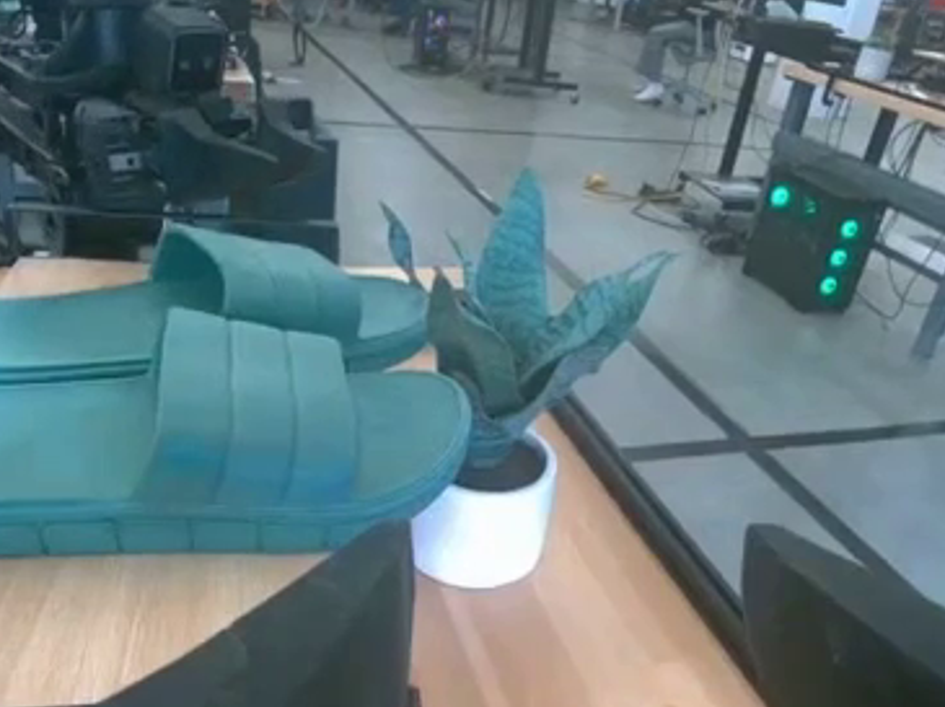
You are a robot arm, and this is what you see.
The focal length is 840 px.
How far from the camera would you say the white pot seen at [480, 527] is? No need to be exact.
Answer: approximately 51 centimeters
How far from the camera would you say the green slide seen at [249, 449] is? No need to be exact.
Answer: approximately 30 centimeters
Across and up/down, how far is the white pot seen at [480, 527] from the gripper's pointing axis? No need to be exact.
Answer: left by 2 centimeters / down by 17 centimeters
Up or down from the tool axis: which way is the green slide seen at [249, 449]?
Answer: down
